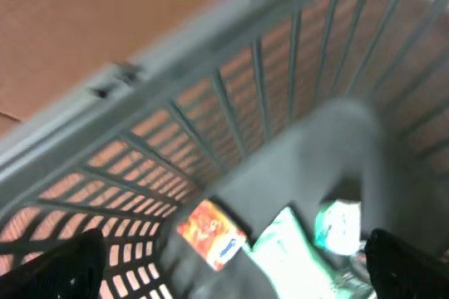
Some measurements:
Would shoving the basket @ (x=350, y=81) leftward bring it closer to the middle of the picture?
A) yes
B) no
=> A
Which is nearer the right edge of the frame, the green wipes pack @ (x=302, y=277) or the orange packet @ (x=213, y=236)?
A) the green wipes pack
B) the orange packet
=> A
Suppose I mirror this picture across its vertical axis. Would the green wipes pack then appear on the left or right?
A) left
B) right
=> A
